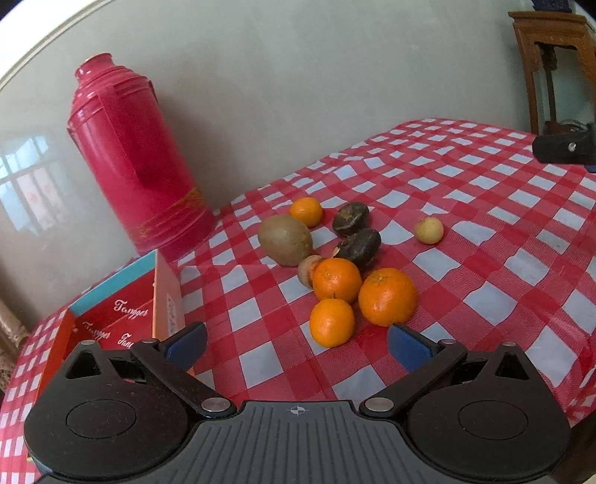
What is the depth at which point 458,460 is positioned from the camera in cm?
3.7

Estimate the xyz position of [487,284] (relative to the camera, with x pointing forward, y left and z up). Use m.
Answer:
(0.178, -0.145, -0.021)

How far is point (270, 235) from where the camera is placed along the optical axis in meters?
0.268

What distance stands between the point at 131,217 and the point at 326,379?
0.357m

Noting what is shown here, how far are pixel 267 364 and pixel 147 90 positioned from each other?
0.412 meters

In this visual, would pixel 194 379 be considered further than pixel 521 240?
No

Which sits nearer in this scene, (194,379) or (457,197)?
(194,379)

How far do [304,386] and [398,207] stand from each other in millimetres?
227

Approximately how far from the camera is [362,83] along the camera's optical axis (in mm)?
528

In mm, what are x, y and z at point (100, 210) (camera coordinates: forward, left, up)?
(457, 402, 96)

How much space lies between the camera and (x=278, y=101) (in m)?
0.495

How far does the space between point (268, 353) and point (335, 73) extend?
0.564 m

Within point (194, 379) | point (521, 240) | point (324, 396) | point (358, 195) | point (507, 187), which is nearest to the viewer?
point (194, 379)

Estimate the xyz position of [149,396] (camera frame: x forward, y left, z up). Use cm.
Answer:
(5.8, 3.8, -3.6)

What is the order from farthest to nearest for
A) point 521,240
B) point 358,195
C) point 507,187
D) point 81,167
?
point 81,167 → point 358,195 → point 507,187 → point 521,240

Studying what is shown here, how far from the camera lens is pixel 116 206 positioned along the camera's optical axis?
353mm

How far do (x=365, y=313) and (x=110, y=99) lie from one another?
37.0 cm

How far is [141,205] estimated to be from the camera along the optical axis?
353mm

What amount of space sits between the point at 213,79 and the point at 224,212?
26.5 cm

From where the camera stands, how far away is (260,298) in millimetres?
266

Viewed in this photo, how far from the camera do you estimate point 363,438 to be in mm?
49

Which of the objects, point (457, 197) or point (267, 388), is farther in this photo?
point (457, 197)

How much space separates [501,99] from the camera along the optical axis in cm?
67.2
